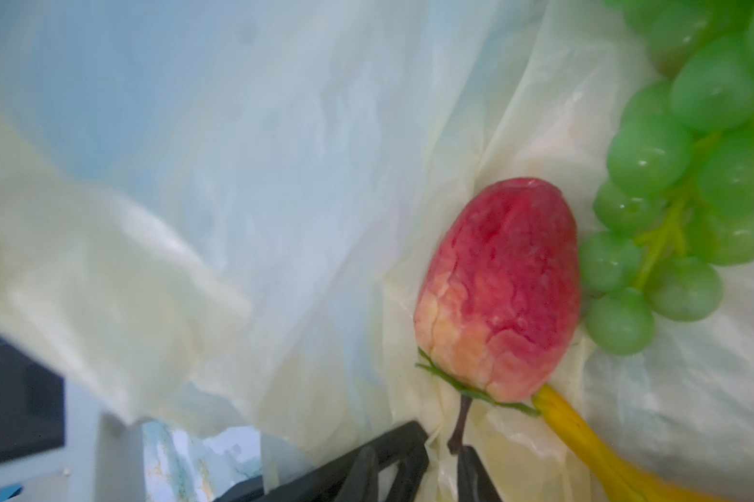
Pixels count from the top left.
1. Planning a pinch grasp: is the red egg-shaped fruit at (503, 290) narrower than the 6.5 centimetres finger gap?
Yes.
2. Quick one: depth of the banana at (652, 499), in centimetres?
9 centimetres or so.
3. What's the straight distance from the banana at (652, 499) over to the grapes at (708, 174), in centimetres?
Looks like 8 centimetres.
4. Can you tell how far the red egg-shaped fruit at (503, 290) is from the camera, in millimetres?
The camera is 86 millimetres from the red egg-shaped fruit at (503, 290).
